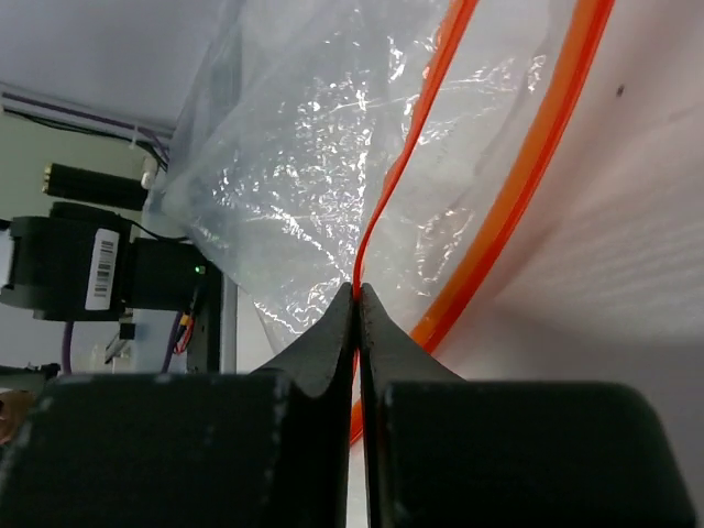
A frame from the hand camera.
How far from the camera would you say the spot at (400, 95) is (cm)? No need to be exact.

21 cm.

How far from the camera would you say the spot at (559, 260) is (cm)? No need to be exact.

12 cm.

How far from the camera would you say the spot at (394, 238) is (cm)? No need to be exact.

19 cm.

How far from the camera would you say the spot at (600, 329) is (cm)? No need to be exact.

11 cm.

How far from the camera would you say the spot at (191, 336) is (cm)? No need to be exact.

40 cm.

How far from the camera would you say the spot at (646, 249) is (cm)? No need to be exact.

10 cm.

